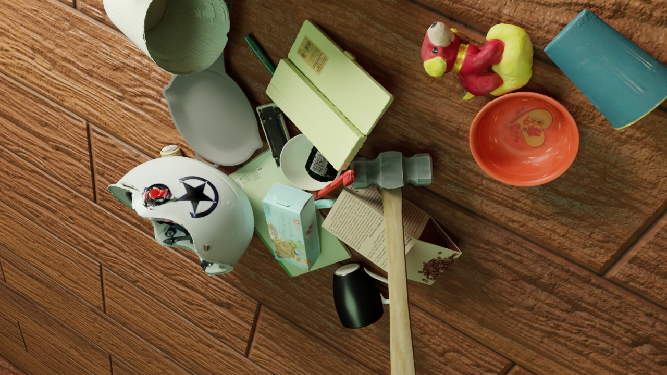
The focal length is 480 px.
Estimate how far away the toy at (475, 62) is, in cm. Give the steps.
Endpoints: (421, 58), (532, 58)
Real size ≈ 13.8 cm
Size in pixels = 532 - 421 = 111 px
Depth = focal length * real size / size in pixels = 480 * 13.8 / 111 = 59.7 cm
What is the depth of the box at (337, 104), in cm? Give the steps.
Endpoints: (283, 58), (364, 141)
Real size ≈ 16.7 cm
Size in pixels = sqrt((364 - 283)^2 + (141 - 58)^2) = 116 px
Depth = focal length * real size / size in pixels = 480 * 16.7 / 116 = 69.1 cm
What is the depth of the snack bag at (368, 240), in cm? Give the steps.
Endpoints: (338, 196), (447, 268)
Real size ≈ 21.3 cm
Size in pixels = sqrt((447 - 338)^2 + (268 - 196)^2) = 131 px
Depth = focal length * real size / size in pixels = 480 * 21.3 / 131 = 78.0 cm
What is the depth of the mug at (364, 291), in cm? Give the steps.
Endpoints: (358, 263), (358, 328)
Real size ≈ 12.1 cm
Size in pixels = 328 - 263 = 65 px
Depth = focal length * real size / size in pixels = 480 * 12.1 / 65 = 89.4 cm
